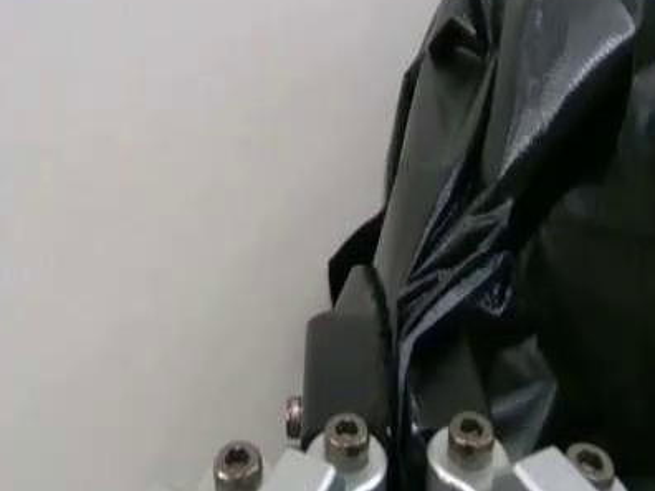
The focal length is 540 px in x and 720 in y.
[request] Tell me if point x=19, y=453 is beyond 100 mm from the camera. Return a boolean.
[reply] true
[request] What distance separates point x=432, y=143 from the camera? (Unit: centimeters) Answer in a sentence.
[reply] The camera is separated from point x=432, y=143 by 12.4 cm.
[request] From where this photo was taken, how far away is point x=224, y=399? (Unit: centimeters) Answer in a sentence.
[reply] In camera coordinates, point x=224, y=399 has a depth of 26.7 cm.
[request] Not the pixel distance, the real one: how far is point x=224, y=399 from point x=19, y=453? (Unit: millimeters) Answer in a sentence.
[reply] Point x=224, y=399 and point x=19, y=453 sit about 94 mm from each other.
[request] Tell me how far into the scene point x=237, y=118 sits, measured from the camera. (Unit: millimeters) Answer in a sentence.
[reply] Measured from the camera, point x=237, y=118 is 257 mm away.
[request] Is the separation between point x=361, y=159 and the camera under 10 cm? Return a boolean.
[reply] false
